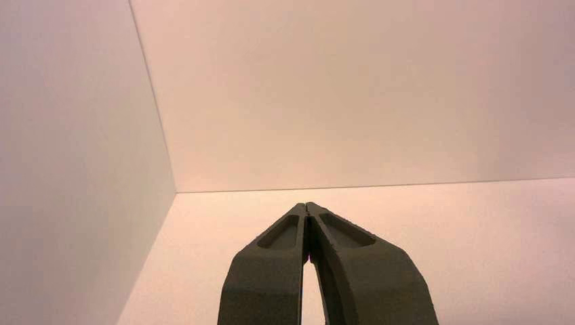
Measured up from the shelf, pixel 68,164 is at 0.271 meters.
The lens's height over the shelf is 0.475 meters.
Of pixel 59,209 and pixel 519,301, pixel 519,301 is lower.
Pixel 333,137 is 0.141 meters above the shelf.
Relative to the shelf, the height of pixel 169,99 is 0.243 meters.
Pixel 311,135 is 0.148 meters above the shelf.
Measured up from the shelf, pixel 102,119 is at 0.288 meters.
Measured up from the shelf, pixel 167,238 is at 0.000 meters.
